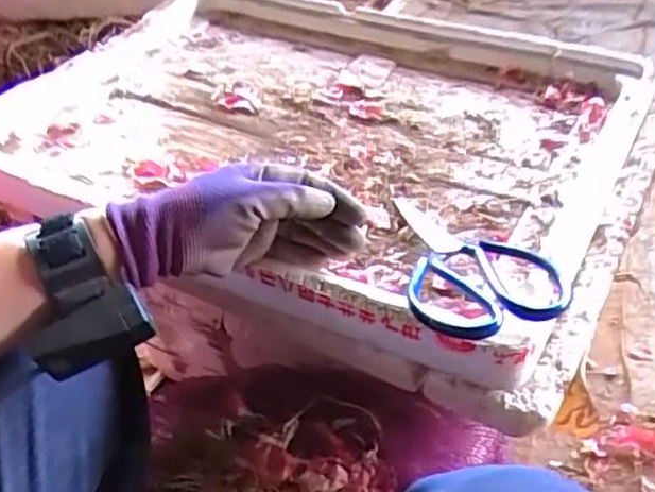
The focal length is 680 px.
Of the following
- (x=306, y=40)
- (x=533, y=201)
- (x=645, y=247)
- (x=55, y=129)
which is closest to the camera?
(x=533, y=201)

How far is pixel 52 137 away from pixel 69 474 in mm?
341

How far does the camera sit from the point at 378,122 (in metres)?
0.658

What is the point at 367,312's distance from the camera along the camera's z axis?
1.510 ft

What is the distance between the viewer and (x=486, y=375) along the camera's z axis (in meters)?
0.447

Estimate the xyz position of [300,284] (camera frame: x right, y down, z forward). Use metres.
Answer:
(-0.019, 0.027, 0.476)

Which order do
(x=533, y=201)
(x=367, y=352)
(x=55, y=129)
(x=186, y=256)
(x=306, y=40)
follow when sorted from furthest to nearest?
(x=306, y=40) → (x=55, y=129) → (x=533, y=201) → (x=367, y=352) → (x=186, y=256)

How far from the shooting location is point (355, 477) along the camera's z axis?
0.528 metres

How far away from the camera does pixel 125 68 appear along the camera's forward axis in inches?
29.24

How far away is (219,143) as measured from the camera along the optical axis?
2.098ft

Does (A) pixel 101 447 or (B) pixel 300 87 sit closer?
(A) pixel 101 447

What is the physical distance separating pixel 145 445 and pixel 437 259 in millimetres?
259

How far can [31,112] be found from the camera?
67.9cm

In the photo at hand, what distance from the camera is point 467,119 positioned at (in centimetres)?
66.1

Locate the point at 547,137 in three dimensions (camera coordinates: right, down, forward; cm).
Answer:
(20.5, -10.1, 64.1)

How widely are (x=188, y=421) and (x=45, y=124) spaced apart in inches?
12.68

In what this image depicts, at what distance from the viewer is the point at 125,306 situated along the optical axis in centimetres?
40.2

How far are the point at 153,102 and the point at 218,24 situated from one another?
0.160 metres

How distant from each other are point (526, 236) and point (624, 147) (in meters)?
0.171

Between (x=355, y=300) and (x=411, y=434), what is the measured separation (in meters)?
0.158

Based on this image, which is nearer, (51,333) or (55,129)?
(51,333)

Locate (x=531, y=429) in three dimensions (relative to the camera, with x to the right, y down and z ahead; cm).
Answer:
(14.0, 12.6, 45.9)
